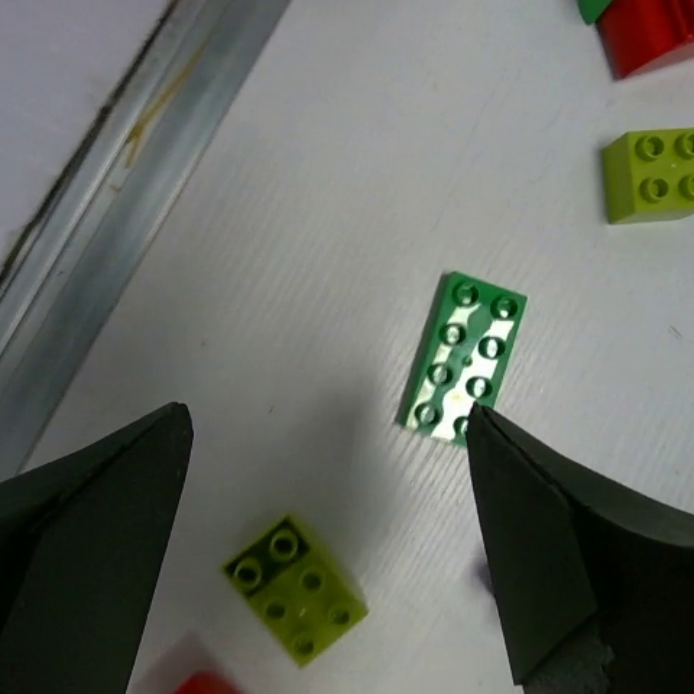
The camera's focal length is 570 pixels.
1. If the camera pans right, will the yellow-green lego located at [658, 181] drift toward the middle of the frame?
yes
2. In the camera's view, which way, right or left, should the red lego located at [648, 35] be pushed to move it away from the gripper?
right
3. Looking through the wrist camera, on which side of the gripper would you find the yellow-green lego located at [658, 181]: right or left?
right
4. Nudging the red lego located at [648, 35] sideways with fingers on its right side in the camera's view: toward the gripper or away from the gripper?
toward the gripper
